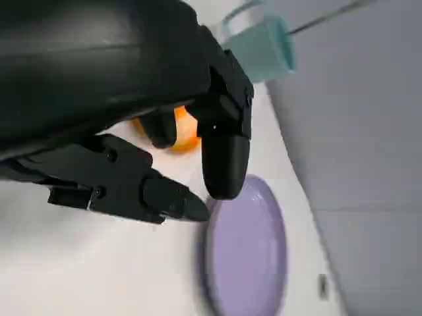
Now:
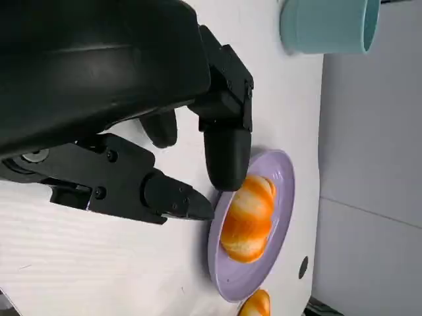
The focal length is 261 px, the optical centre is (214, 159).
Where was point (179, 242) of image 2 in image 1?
[177, 286]
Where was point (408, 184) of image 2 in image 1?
[382, 172]
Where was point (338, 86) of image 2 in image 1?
[289, 106]
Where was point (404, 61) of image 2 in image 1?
[333, 71]
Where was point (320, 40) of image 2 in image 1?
[251, 72]
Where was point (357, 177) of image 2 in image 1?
[337, 180]
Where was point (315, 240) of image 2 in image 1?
[323, 255]
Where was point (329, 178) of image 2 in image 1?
[312, 189]
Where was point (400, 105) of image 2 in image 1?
[345, 106]
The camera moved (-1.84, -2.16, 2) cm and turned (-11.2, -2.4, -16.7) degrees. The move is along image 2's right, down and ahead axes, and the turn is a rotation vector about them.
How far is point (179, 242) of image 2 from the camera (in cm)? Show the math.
In image 1: (177, 286)
Lens distortion: small
With the camera's turn undone = (177, 286) rotated by (11.2, 2.4, 16.7) degrees = (165, 215)
Parallax in y = 215 - 242 = -27 px
Pixels from centre = 215 - 159 = 56 px
Depth = (focal length × move down - pixels from centre × move ahead) / parallax = (261 × (-2.16) - 56 × 2) / (-27) = (-563.76 - 112) / (-27) = -675.76 / (-27) = 25.0 cm
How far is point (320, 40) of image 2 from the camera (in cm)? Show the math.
In image 1: (251, 72)
Lens distortion: small
With the camera's turn undone = (251, 72) rotated by (11.2, 2.4, 16.7) degrees = (299, 28)
Parallax in x = 299 - 320 = -21 px
Pixels from centre = 299 - 214 = 85 px
Depth = (focal length × move right - pixels from centre × move ahead) / parallax = (261 × (-1.84) - 85 × 2) / (-21) = (-480.24 - 170) / (-21) = -650.24 / (-21) = 31.0 cm
